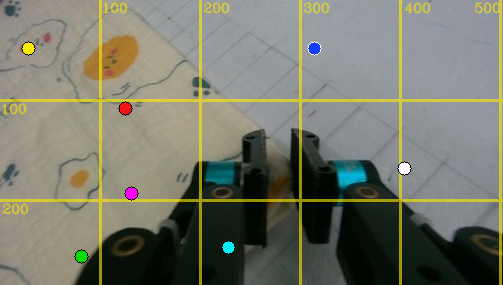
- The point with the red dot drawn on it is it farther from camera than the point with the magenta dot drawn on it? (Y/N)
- Y
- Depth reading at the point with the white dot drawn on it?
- 101 millimetres
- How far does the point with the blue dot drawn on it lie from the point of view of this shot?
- 135 millimetres
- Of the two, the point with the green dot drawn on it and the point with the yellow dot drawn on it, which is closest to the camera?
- the point with the green dot drawn on it
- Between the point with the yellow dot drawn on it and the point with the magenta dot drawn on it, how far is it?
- 169 millimetres
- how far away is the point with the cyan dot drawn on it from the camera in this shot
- 49 millimetres
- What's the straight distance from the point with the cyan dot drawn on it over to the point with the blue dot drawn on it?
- 117 millimetres
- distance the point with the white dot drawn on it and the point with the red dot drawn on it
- 144 millimetres
